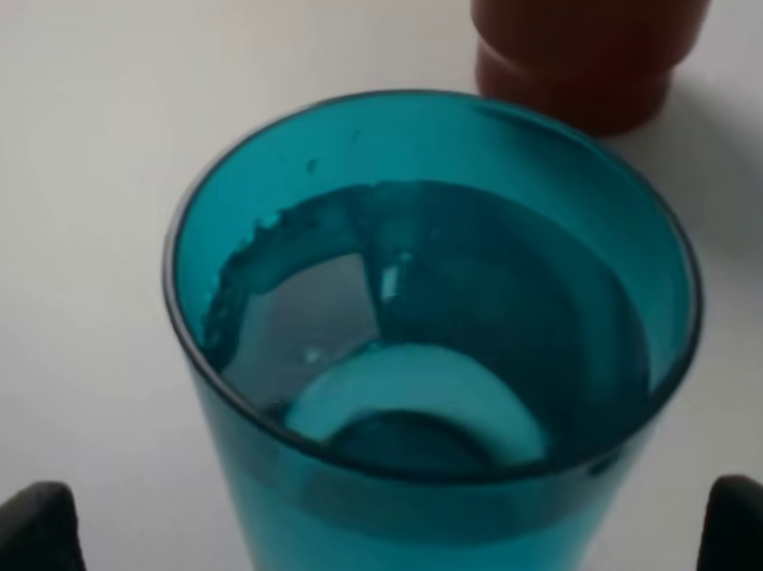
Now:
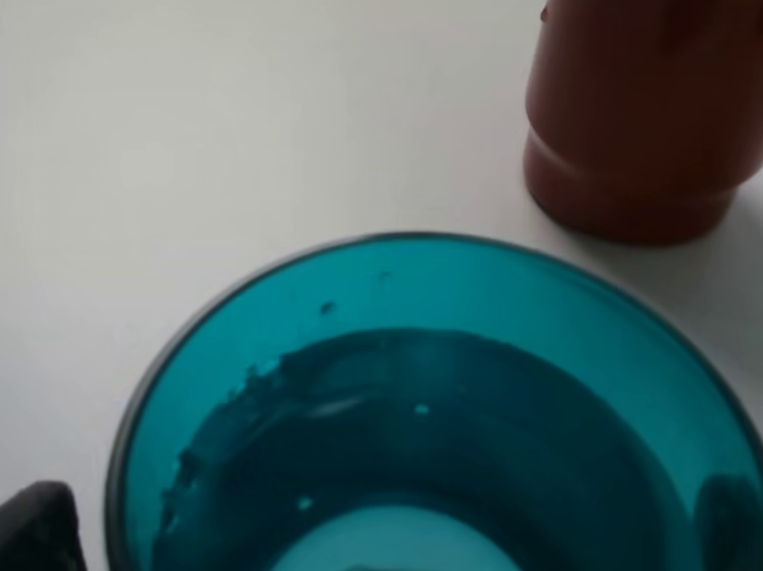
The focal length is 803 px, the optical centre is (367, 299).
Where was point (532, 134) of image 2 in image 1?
[480, 41]
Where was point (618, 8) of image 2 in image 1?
out of view
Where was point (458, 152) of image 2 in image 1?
[413, 68]
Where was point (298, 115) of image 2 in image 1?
[257, 48]
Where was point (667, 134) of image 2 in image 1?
[602, 22]
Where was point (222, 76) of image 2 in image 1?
[180, 18]
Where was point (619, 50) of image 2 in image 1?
out of view
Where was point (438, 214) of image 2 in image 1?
hidden
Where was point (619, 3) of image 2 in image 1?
out of view
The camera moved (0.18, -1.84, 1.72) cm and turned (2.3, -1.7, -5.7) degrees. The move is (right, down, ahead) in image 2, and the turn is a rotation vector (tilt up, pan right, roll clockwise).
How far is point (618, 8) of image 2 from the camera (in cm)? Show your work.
Match in image 1: out of view, so can't triangulate
Depth ≈ 19.6 cm
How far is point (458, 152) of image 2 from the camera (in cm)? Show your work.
Match in image 1: (413, 68)
Lens distortion: small
Corrected for the turn = (413, 68) rotated by (-2.3, 1.7, 5.7) degrees = (457, 109)
Parallax in y = 109 − 152 = -43 px
Pixels from centre = 109 − 299 = -190 px
Depth = (focal length × move down − pixels from centre × move ahead) ÷ parallax = (803 × (-1.84) − (-190) × 1.72) ÷ (-43) = (-1477.52 − (-326.8)) ÷ (-43) = -1150.72 ÷ (-43) = 26.8 cm
